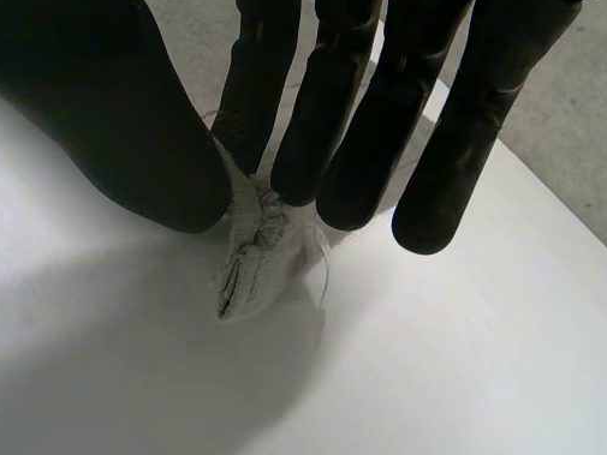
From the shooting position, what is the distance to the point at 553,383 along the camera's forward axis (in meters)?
0.295

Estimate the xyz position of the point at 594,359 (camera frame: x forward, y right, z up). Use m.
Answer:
(0.350, 0.211, -0.096)

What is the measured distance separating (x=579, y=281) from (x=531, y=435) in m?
0.240

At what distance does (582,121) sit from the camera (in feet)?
1.856

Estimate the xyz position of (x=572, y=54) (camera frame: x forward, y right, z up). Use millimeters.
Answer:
(556, 305, 196)

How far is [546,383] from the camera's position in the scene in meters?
0.290

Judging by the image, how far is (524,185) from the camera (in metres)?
0.555

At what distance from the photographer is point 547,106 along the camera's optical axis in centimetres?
58.2

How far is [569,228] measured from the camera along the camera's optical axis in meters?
0.539

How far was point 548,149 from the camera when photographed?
23.32 inches

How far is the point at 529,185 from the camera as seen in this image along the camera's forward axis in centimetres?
56.6
